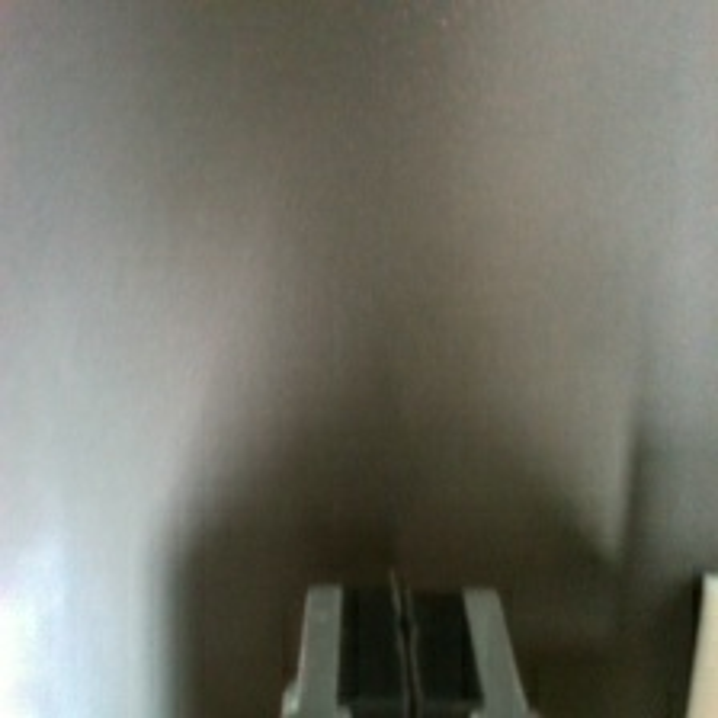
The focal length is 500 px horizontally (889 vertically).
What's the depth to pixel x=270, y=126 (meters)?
0.092 meters

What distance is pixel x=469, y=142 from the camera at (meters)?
0.094 meters

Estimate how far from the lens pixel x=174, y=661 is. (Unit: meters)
0.091 meters

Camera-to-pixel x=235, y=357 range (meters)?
0.098 meters

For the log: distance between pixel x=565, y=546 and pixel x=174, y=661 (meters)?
0.069 meters

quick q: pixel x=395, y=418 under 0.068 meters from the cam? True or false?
False

